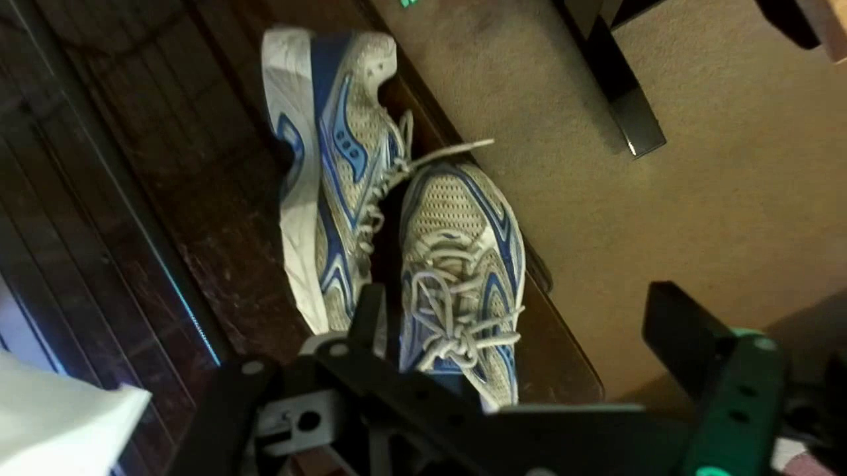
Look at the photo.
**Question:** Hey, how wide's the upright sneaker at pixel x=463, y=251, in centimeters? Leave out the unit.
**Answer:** 10.3

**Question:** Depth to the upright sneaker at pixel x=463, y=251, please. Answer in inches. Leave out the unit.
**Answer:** 15.4

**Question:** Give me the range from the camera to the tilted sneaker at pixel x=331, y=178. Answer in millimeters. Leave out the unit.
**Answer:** 390

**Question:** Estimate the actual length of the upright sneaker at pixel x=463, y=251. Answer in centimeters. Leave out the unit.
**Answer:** 17.2

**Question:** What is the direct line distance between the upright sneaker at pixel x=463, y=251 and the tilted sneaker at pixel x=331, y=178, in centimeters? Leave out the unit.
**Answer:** 12.1

